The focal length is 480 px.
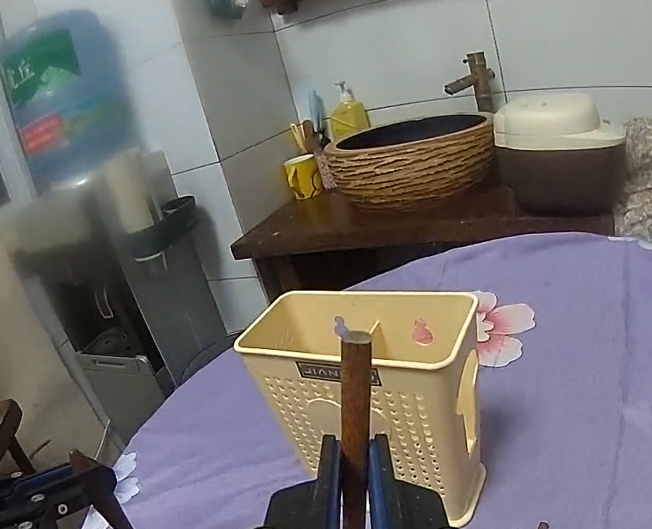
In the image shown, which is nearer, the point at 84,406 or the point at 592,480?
the point at 592,480

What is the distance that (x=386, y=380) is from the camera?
0.792 ft

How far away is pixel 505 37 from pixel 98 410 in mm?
1475

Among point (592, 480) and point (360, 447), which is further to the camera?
point (592, 480)

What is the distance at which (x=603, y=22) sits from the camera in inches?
35.33

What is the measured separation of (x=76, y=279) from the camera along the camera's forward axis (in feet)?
3.280

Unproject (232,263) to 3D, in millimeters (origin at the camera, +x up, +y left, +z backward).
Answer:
(6, 230, -1159)

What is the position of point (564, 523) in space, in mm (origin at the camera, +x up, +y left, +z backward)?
(-172, -162, -256)

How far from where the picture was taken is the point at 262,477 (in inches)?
14.87

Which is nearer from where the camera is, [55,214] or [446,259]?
[446,259]

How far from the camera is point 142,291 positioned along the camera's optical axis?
100.8cm

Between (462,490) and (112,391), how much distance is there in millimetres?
1108

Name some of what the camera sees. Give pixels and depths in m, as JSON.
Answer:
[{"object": "brown wooden chopstick", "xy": [352, 447], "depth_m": 0.111}]

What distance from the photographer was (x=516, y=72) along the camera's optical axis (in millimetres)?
1053

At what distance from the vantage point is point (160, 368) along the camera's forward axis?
3.456 feet

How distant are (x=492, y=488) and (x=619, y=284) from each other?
12.30 inches

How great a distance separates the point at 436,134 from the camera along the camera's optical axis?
1119mm

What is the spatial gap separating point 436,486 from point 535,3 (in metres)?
1.131
